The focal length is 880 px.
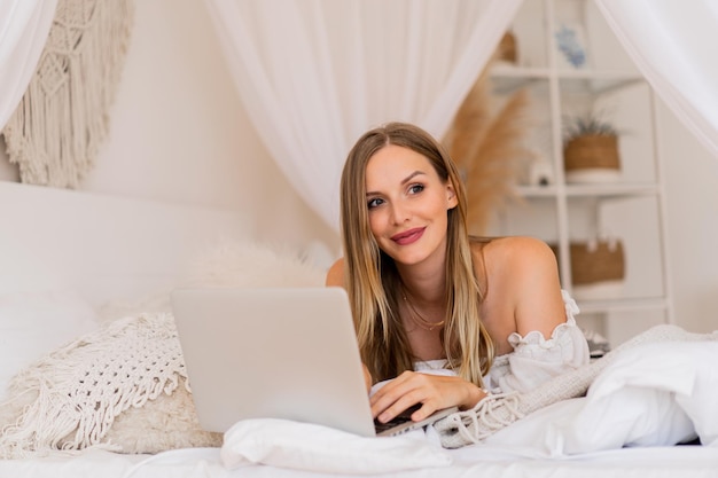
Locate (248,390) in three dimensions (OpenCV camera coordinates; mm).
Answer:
(-178, 243, 1420)

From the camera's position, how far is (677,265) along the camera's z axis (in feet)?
15.5

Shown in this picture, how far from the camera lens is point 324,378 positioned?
133 centimetres

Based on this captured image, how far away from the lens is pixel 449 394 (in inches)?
60.9

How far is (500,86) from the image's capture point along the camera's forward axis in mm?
4484

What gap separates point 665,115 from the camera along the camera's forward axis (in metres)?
4.73

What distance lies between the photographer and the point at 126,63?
291cm

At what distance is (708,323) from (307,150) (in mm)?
2779

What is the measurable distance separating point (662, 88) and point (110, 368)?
3.72 ft

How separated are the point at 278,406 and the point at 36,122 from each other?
1.30m

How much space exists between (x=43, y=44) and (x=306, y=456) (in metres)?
0.95

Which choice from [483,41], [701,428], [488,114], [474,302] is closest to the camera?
[701,428]

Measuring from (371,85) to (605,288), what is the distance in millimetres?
2051

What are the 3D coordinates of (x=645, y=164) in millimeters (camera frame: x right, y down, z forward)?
(1481, -386, 4578)

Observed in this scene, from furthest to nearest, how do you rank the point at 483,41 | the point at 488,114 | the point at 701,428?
the point at 488,114, the point at 483,41, the point at 701,428

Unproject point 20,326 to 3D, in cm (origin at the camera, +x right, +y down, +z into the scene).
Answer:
(-71, 18, 185)

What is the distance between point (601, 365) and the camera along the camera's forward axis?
5.05ft

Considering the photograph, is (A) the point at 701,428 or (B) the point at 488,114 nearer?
(A) the point at 701,428

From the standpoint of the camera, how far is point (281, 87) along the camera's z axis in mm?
2629

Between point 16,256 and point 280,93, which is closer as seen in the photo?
point 16,256

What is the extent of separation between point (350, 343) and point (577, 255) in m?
3.19

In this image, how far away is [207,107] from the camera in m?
3.47

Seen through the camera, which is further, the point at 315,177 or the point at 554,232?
the point at 554,232
